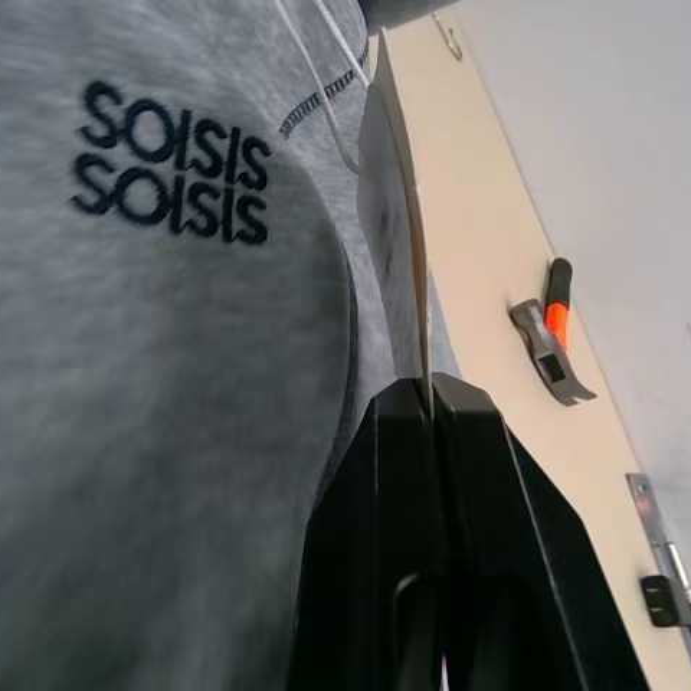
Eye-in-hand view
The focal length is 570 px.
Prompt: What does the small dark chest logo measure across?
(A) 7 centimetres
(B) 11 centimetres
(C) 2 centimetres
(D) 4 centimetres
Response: (D) 4 centimetres

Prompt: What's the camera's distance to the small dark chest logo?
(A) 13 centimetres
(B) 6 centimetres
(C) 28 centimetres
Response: (A) 13 centimetres

